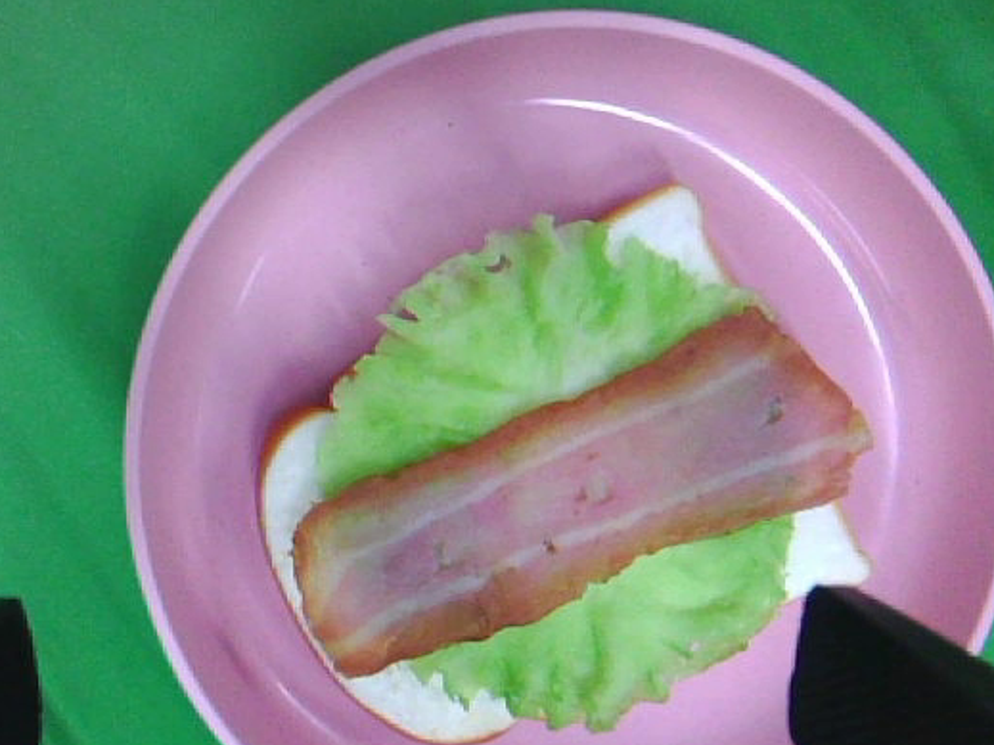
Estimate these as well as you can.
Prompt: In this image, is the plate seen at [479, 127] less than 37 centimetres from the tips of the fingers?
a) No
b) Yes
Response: b)

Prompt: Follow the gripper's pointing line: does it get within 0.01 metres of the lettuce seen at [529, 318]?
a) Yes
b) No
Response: b)

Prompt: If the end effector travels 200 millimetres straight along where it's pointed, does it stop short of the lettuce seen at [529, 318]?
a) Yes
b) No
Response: b)

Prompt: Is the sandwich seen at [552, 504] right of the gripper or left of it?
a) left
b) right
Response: b)

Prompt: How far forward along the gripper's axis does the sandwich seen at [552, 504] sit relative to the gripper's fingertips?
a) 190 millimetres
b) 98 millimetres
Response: b)

